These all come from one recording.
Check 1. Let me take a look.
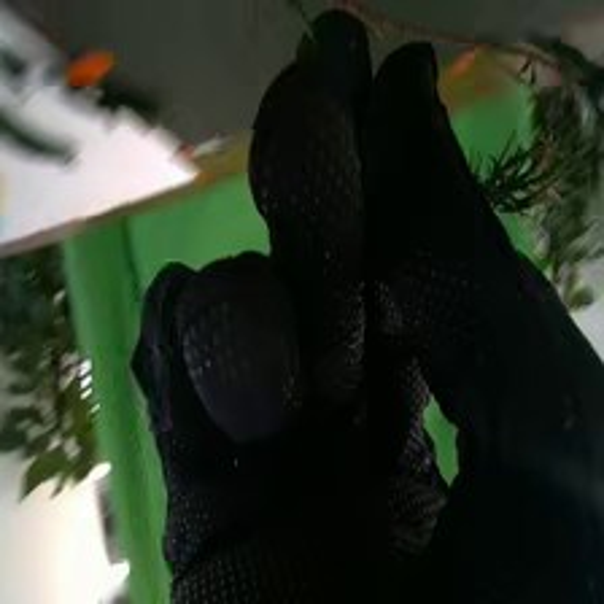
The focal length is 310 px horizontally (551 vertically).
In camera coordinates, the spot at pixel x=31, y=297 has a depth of 223 cm.
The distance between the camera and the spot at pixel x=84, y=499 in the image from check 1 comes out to 297 cm.
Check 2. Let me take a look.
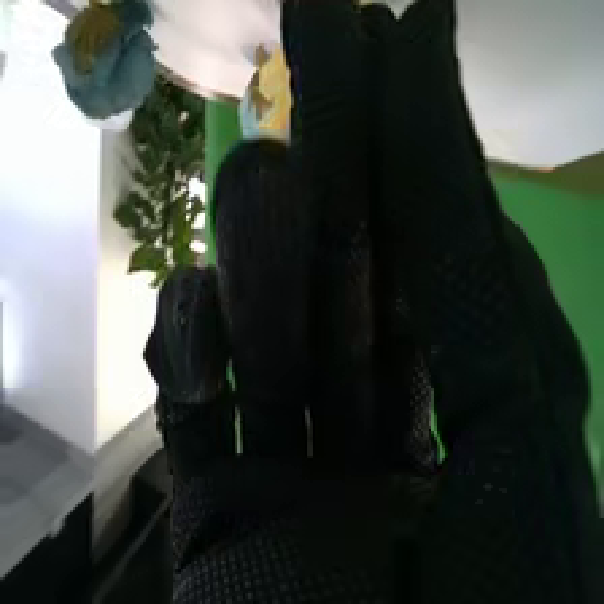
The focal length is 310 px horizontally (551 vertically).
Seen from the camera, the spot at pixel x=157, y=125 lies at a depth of 245 cm.
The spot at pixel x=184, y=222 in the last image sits 275 cm from the camera.
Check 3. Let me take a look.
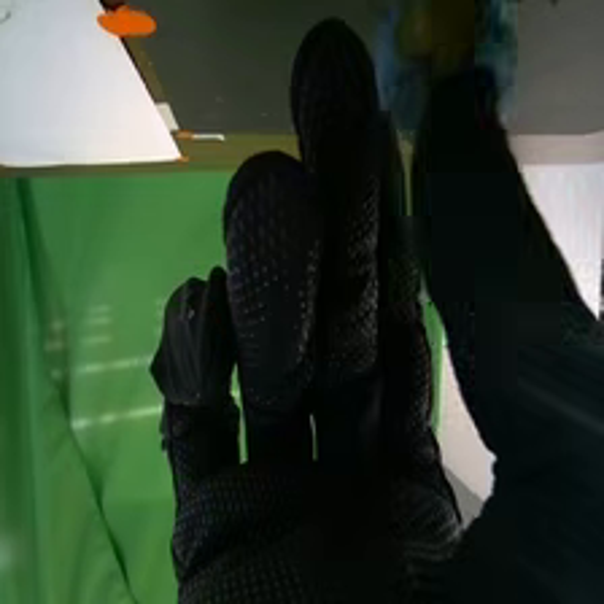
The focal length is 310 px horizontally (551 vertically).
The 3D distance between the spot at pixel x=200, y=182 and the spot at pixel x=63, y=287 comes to 53 cm.
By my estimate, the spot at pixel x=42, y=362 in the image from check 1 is 233 cm from the camera.
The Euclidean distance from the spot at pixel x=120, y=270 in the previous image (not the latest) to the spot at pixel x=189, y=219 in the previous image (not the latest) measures 65 cm.
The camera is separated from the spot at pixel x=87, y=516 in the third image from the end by 299 cm.
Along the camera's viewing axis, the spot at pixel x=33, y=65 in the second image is 237 cm out.
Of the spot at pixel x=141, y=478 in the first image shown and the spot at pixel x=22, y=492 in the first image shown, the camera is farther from the spot at pixel x=22, y=492 in the first image shown.
